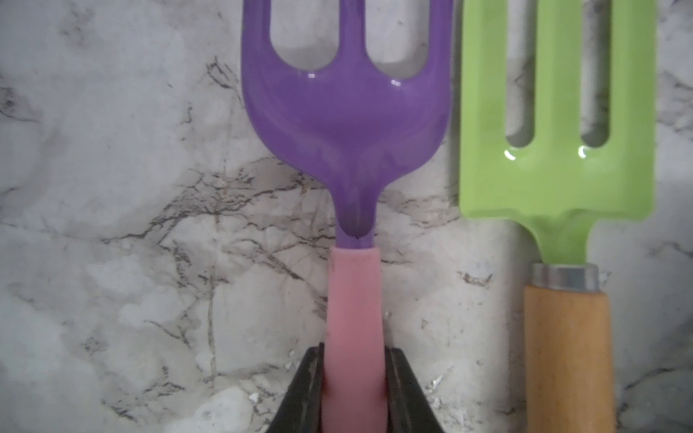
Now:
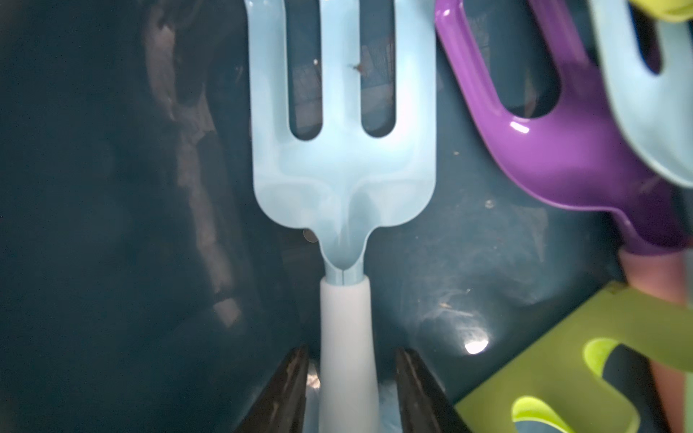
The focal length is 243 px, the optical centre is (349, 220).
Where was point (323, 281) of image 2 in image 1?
moved
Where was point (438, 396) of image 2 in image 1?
on the gripper
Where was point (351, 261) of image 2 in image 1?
moved
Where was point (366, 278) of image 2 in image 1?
moved
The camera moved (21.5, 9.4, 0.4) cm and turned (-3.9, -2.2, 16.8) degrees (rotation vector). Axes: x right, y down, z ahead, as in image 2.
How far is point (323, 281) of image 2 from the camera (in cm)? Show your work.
Match in image 1: it moved, so can't triangulate
Depth ≈ 9.0 cm
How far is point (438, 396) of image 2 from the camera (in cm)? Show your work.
Match in image 1: it moves with the camera, so can't triangulate
Depth ≈ 6.6 cm
